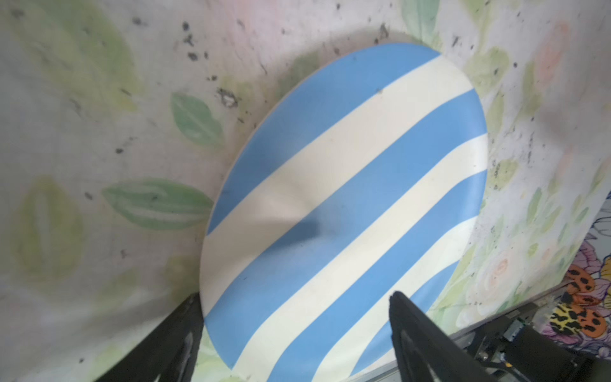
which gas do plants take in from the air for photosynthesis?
carbon dioxide
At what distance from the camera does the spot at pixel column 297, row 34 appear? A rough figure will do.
Roughly 9 cm.
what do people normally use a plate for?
it's normally used for serving and eating food.
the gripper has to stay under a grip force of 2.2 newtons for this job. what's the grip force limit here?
2.2 newtons
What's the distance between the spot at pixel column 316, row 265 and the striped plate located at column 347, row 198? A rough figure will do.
Roughly 4 cm.
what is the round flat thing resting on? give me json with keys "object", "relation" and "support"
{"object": "striped plate", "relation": "on", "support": "leaf-patterned cloth"}
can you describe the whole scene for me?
a blue and white striped plate sits on a pale surface printed with green leaves and small dark specks. two dark, blurry gripper fingers poke in from the bottom. over at the right edge there's a bit of colourful patterned material next to a dark strip.
